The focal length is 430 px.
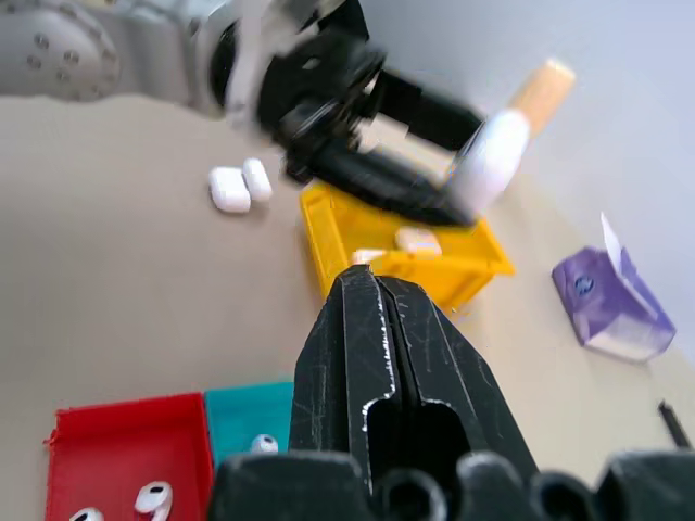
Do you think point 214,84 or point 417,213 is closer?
point 417,213

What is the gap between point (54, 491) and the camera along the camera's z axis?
212 mm

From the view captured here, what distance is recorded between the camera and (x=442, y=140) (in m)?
0.238

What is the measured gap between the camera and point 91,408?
8.51 inches

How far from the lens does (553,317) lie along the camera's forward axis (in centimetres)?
50.2

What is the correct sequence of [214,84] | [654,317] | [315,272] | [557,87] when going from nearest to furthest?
[214,84] → [315,272] → [654,317] → [557,87]

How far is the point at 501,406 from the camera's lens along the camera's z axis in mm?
61

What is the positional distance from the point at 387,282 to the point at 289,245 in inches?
12.78

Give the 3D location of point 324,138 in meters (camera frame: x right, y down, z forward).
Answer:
(-0.009, -0.052, 0.188)

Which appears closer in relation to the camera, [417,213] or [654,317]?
[417,213]

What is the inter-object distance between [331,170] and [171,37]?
0.107 metres

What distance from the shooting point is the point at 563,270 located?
53.6 centimetres

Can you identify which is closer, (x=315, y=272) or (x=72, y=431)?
(x=72, y=431)

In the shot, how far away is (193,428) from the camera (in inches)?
9.82

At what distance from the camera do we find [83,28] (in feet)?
0.672

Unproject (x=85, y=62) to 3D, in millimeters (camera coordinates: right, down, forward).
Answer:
(-128, -98, 212)

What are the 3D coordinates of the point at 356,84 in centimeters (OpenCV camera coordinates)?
(0.6, -7.8, 19.2)

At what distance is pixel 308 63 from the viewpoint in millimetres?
189

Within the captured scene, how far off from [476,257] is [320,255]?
0.160 m

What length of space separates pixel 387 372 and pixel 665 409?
53.8 cm

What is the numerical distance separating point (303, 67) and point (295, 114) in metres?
0.022

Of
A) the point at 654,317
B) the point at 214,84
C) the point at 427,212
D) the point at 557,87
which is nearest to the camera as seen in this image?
the point at 427,212

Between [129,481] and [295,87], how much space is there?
218mm
